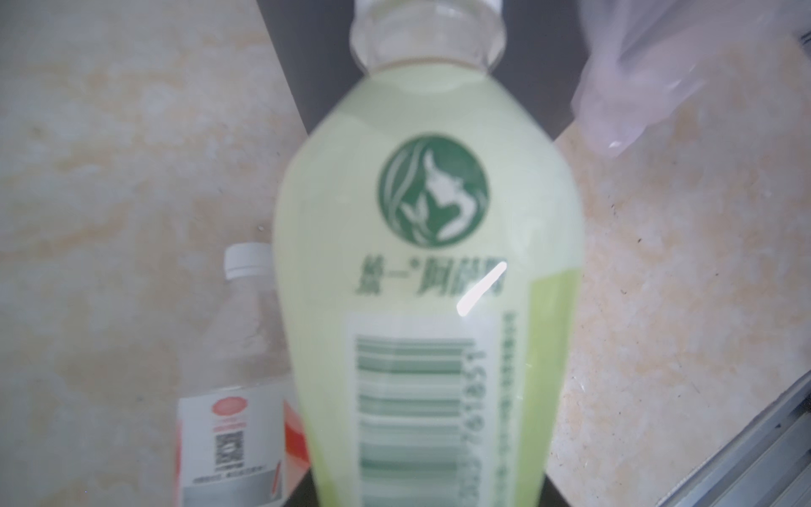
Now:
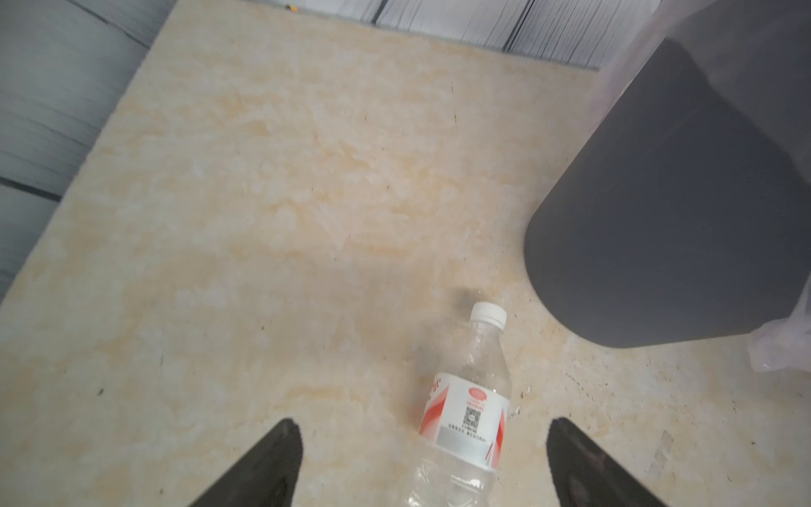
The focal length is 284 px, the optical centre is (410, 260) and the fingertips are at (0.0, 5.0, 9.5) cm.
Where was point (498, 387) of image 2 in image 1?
[278, 368]
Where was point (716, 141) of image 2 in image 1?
out of view
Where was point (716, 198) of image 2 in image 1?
out of view
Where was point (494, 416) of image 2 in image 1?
[271, 420]
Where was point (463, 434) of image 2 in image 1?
[220, 482]
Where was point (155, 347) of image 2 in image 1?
out of view
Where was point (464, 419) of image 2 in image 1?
[216, 457]
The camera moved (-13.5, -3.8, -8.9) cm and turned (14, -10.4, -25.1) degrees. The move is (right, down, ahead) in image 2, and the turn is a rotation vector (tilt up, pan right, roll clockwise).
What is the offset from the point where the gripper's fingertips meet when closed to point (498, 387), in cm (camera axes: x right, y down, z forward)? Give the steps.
Same point in image 1: (278, 368)
Lens distortion: small
With the camera's turn undone = (278, 368) rotated by (-14, 10.4, 25.1) degrees = (277, 381)
Parallax in x = 277 - 498 = -221 px
Pixels from centre = 277 - 410 = -133 px
Depth = (focal length * move right - pixels from centre * move ahead) / parallax = (284 * (-13.5) - (-133) * (-8.9)) / (-221) = (-3834 - 1183.7) / (-221) = -5017.7 / (-221) = 22.7 cm
Right of the camera ≈ 7.0 cm
Down from the camera ≈ 9.5 cm
From the fingertips = (right, down, depth) - fingertips = (7.0, 9.5, 22.7) - (0.0, 5.0, 9.5) = (7.0, 4.5, 13.2) cm
Would the fingertips close on that exact spot? no
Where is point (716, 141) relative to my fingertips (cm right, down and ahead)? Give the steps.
Same point in image 1: out of view, so can't triangulate
Depth by eye ≈ 13.6 cm
Right of the camera ≈ 14.7 cm
Down from the camera ≈ -5.4 cm
From the fingertips = (right, down, depth) - fingertips = (14.7, -5.4, 13.6) - (0.0, 5.0, 9.5) = (14.7, -10.4, 4.1) cm
Would the fingertips close on that exact spot? no
